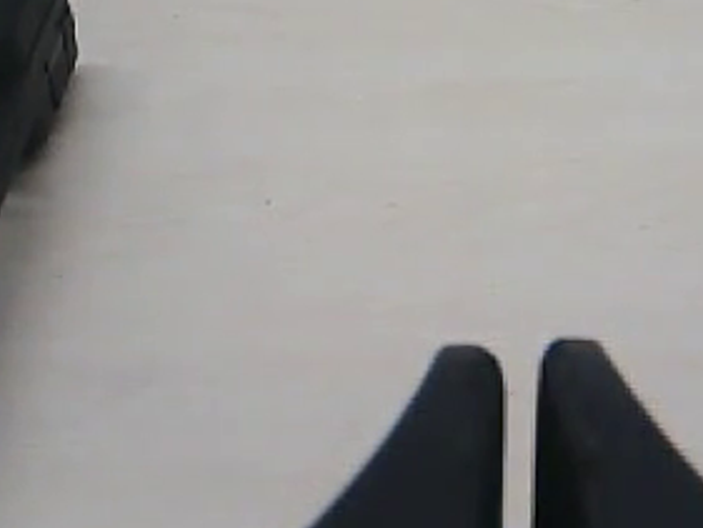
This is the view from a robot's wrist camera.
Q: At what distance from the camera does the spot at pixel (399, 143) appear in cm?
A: The depth at the spot at pixel (399, 143) is 47.6 centimeters.
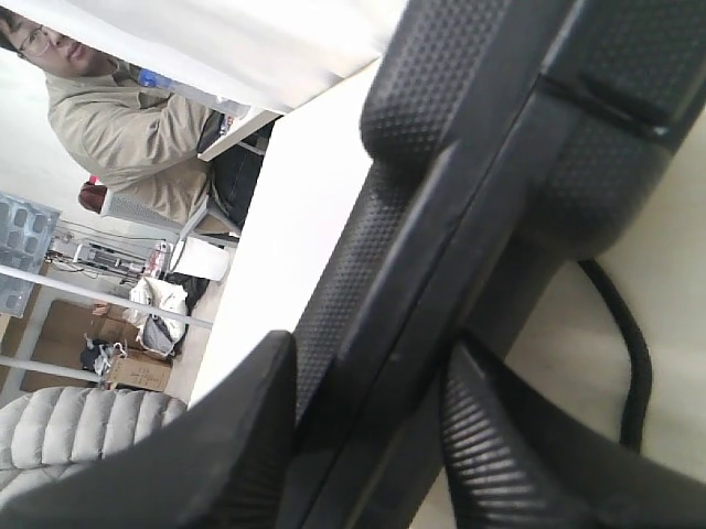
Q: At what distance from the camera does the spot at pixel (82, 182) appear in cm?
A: The depth at the spot at pixel (82, 182) is 361.1 centimeters.
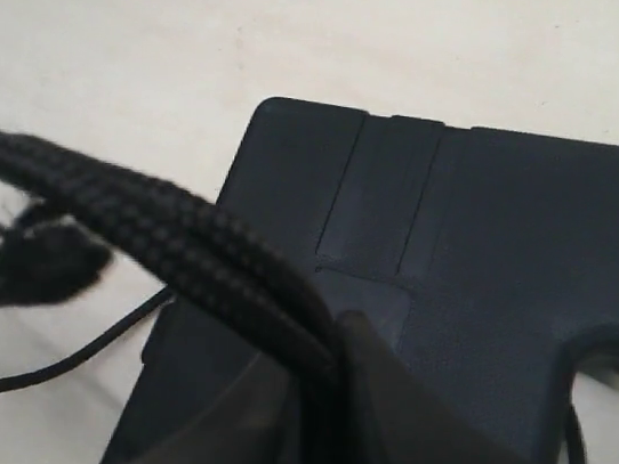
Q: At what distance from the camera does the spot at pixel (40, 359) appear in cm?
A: The depth at the spot at pixel (40, 359) is 33.6 centimeters.
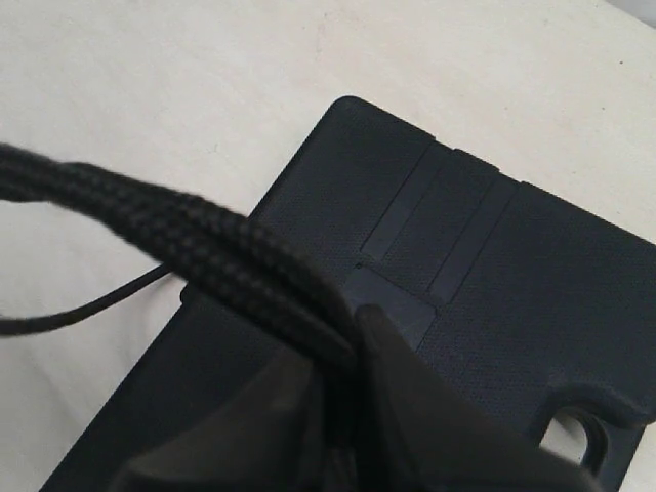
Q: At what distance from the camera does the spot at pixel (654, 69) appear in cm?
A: The depth at the spot at pixel (654, 69) is 35.9 centimeters.
